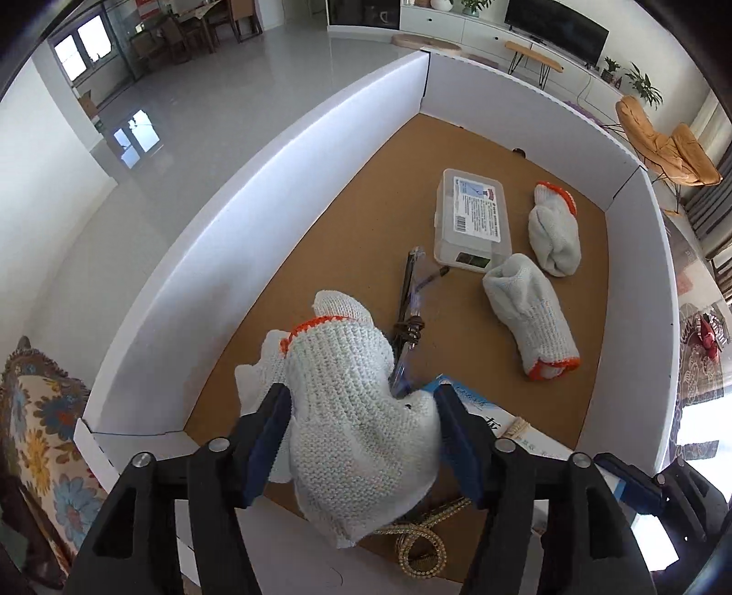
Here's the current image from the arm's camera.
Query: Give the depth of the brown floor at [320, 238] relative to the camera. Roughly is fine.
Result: I'd estimate 22 centimetres.
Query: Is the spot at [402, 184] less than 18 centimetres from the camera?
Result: No
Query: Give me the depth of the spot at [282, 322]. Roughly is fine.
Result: Depth: 19 centimetres.
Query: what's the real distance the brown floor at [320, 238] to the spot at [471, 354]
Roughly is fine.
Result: Estimated: 15 centimetres.
